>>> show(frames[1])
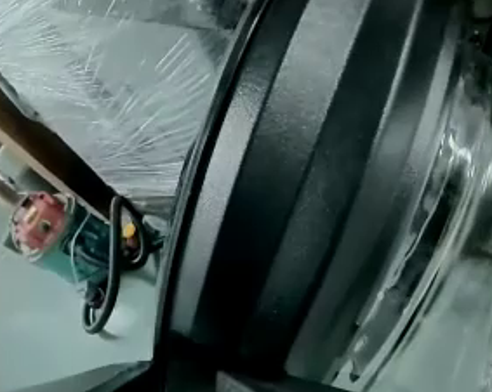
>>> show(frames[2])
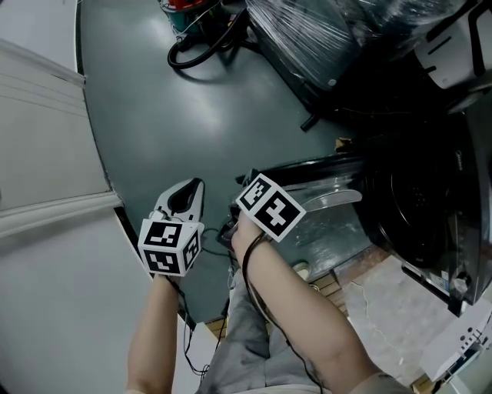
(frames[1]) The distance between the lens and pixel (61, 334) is 0.909 metres.
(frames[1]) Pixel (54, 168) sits 0.971 metres from the camera.
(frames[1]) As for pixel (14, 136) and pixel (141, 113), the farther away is pixel (14, 136).
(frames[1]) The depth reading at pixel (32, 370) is 0.818 metres.
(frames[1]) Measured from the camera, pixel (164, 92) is 0.494 metres away.
